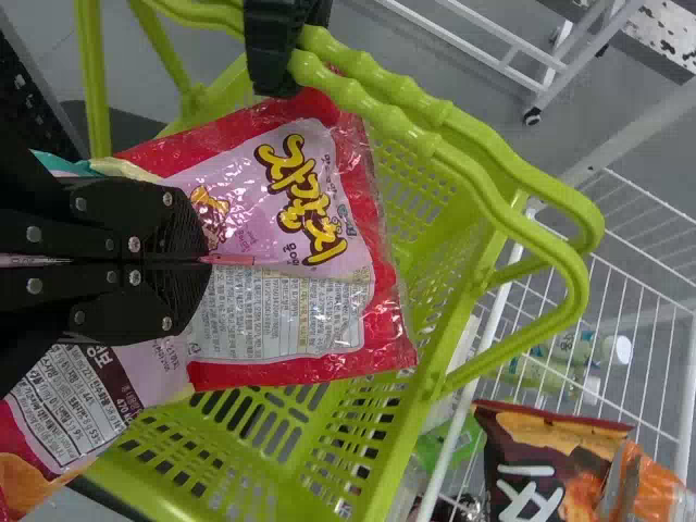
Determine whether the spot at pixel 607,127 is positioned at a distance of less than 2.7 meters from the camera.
yes
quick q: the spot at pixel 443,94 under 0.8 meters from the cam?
no
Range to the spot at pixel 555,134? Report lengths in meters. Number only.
1.51
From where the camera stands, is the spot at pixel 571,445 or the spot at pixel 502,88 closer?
spot at pixel 571,445
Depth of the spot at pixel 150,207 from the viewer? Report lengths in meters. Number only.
0.14
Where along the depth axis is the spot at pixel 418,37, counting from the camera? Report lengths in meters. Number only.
1.49
